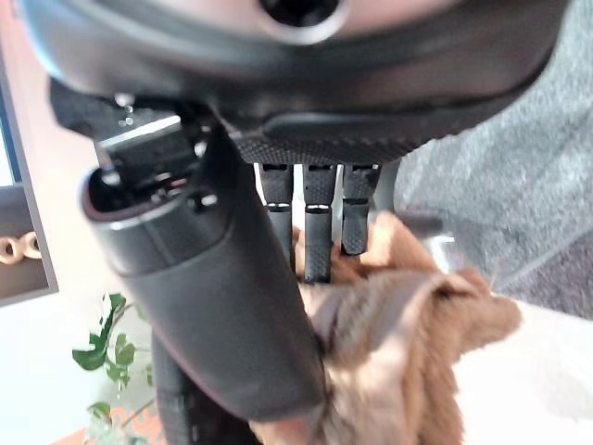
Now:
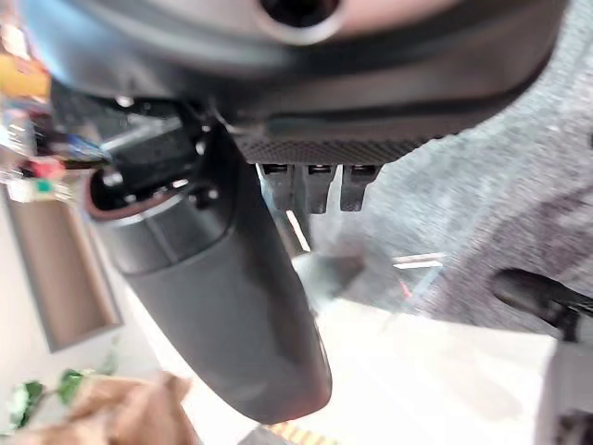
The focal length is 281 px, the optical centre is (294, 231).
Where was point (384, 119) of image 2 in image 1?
on the gripper
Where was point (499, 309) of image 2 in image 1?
out of view
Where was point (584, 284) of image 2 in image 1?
out of view
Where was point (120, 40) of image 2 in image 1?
on the gripper
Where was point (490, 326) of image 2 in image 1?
[579, 314]
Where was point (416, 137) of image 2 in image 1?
on the gripper
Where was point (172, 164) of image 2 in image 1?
on the gripper
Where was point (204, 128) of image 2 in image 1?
on the gripper
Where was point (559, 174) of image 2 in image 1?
out of view
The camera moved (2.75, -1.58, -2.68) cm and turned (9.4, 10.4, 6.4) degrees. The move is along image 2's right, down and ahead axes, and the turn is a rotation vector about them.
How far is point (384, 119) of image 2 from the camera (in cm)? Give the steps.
Match in image 1: it moves with the camera, so can't triangulate
Estimated depth: about 5.5 cm
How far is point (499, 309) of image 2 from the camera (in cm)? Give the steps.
Match in image 1: out of view, so can't triangulate
Estimated depth: about 56.6 cm
